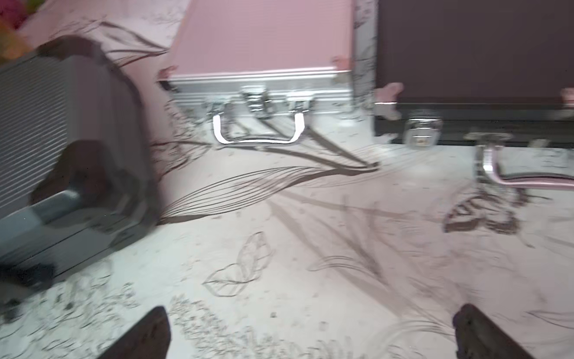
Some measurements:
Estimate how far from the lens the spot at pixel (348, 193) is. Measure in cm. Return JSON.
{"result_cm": 28.3}
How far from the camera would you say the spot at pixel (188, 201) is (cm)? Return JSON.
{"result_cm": 32.3}
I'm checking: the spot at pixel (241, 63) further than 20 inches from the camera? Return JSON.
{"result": false}
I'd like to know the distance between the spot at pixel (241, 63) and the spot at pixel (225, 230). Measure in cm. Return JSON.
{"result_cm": 16.1}
